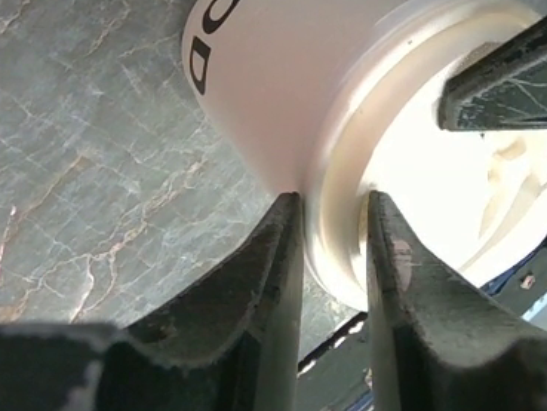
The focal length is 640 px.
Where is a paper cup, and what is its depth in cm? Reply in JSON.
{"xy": [323, 55], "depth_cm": 15.3}
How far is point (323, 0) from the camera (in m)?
0.17
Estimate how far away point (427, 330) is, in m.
0.07
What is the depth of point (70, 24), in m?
0.21
